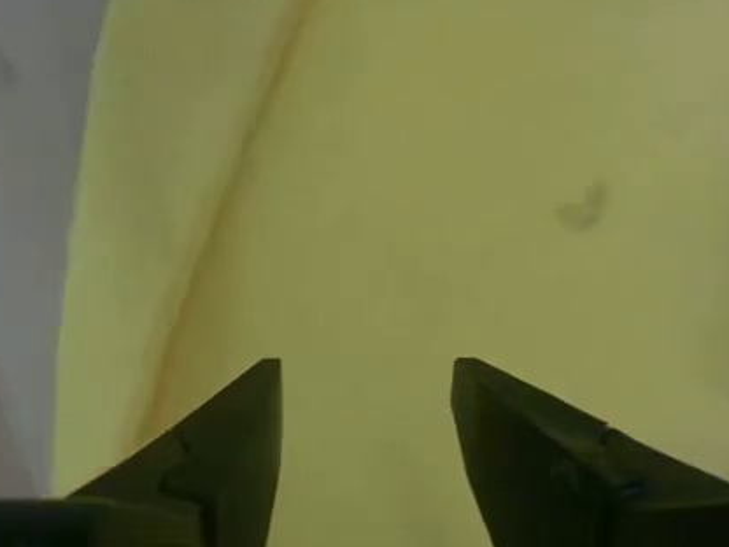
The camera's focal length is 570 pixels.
(1) Depth estimate for the point at (468, 493), please.
[a] 355 mm
[b] 165 mm
Solution: [b] 165 mm
(2) Say whether the point at (444, 523) sits closer to the lens than the point at (498, 432) does.
[a] No
[b] Yes
Solution: [a] No
(3) If I'm looking through this camera, how far away is the point at (321, 358)?
[a] 175 mm
[b] 109 mm
[c] 68 mm
Solution: [a] 175 mm
